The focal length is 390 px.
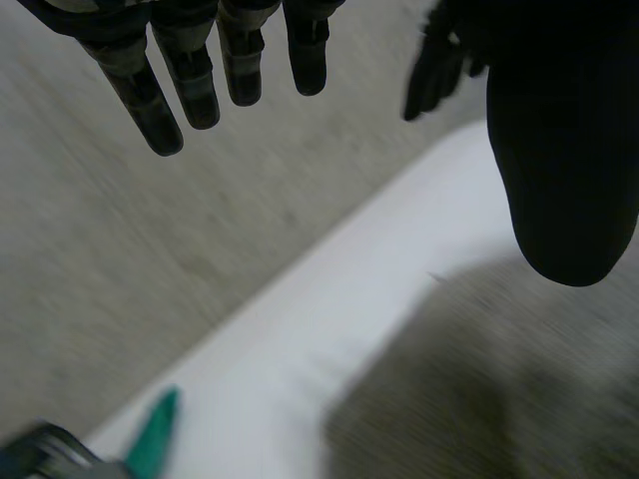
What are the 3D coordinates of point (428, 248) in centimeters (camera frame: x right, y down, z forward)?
(11.9, 0.7, 43.2)

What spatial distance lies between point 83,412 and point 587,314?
631mm

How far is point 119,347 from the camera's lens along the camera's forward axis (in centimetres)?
58.1

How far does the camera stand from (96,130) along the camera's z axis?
1.883 ft

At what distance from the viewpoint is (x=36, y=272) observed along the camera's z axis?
537 mm

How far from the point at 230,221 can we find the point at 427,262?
0.372 meters

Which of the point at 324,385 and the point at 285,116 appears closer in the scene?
the point at 324,385

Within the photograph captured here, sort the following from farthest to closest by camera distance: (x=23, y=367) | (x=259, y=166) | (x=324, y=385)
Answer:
(x=259, y=166)
(x=23, y=367)
(x=324, y=385)

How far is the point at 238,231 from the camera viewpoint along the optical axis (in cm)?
66.7

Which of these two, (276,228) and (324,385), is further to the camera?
(276,228)

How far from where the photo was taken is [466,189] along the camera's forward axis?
0.518 m

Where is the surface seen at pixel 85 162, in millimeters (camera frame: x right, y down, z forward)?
(-343, -118, 567)

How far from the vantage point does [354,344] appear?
0.352 m

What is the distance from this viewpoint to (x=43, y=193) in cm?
54.3

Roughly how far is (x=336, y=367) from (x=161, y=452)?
18.4 cm

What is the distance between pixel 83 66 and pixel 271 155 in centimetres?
30.7

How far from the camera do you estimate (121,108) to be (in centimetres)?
58.9

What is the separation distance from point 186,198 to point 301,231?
0.208 meters

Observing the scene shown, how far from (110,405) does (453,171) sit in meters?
0.634

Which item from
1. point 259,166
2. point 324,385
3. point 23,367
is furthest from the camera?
point 259,166

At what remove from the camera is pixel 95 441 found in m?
0.535

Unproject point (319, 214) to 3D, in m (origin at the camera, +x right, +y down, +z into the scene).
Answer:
(-0.003, -0.054, 0.738)

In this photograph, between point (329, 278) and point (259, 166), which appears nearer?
point (329, 278)
